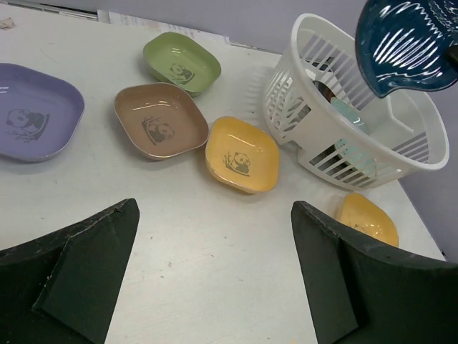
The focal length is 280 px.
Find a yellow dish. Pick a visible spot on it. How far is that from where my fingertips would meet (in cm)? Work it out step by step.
Where the fingertips would meet: at (213, 206), depth ~ 14.9 cm
Yellow dish: at (242, 155), depth ~ 53.9 cm
Forward = object depth - fingertip depth = 53.9 - 14.9 = 39.0 cm
Right of the fingertips ~ 4.1 cm
Down from the fingertips ~ -5.3 cm
Straight-line distance = sqrt(forward**2 + right**2 + down**2) = sqrt(39.0**2 + 4.1**2 + (-5.3)**2) = 39.6 cm
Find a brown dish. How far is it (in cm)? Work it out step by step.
Position in the image: (164, 125)
Edge pixels: (145, 85), (179, 154)
Size in pixels = sqrt((179 - 145)**2 + (154 - 85)**2) = 77 px
Real size ~ 13.4 cm
Depth = focal length * real size / size in pixels = 280 * 13.4 / 77 = 48.7 cm
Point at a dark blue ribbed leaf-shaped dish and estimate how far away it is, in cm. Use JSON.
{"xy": [404, 37], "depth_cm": 38.5}
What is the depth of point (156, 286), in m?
0.37
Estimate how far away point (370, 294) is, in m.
0.07
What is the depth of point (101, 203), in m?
0.39
